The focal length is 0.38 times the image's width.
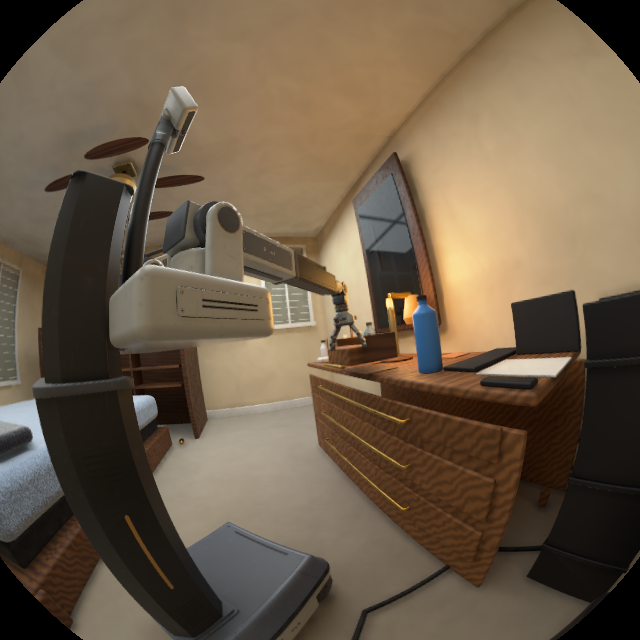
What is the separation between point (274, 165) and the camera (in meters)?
2.010

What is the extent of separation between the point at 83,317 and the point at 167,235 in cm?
22.4

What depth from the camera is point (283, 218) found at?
314.1 centimetres

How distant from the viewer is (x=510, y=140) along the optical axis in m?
0.752

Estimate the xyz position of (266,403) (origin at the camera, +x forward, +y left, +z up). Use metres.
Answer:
(3.346, 0.791, -1.235)

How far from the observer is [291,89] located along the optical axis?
113.6 centimetres

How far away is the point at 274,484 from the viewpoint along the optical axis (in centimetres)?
135.7

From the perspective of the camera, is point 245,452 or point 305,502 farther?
point 245,452

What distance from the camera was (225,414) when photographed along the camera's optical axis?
10.139ft

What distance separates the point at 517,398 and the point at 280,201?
2.982 meters

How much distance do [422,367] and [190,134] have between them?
7.486 ft

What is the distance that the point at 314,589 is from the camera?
396mm

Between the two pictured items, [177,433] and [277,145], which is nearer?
[277,145]

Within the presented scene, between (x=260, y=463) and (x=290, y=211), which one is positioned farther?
(x=290, y=211)

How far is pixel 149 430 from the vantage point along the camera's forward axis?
167.1 centimetres

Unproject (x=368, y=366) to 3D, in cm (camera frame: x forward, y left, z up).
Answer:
(123.0, -25.5, -24.5)

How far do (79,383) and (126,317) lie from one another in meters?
0.150

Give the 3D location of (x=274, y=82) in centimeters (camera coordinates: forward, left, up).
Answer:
(104.9, 31.2, 163.1)

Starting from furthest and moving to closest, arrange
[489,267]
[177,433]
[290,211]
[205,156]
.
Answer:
[290,211]
[177,433]
[205,156]
[489,267]

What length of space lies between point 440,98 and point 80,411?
231.2cm

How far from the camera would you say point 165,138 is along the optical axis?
455 mm

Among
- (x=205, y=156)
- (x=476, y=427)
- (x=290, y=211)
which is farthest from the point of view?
(x=290, y=211)

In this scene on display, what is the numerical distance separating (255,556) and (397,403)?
2.508ft
